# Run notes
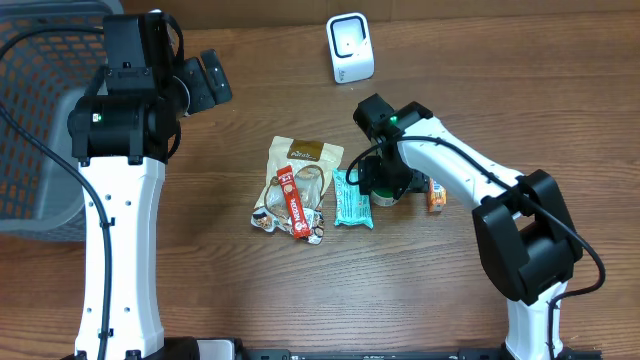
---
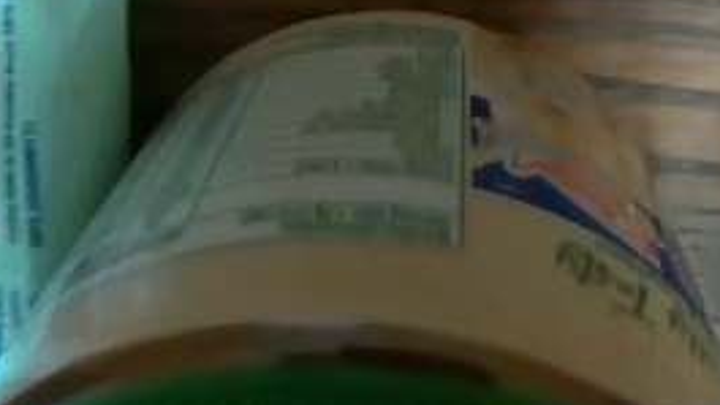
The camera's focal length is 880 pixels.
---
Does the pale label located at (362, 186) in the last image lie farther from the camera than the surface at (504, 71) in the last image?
no

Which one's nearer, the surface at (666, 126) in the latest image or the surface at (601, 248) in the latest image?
the surface at (601, 248) in the latest image

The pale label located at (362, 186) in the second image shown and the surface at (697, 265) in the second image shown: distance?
about 6.7 centimeters

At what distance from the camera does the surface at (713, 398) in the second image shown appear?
about 6.4 centimeters

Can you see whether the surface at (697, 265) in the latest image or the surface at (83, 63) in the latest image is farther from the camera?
the surface at (697, 265) in the latest image

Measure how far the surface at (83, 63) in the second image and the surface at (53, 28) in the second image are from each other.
about 0.5 centimeters

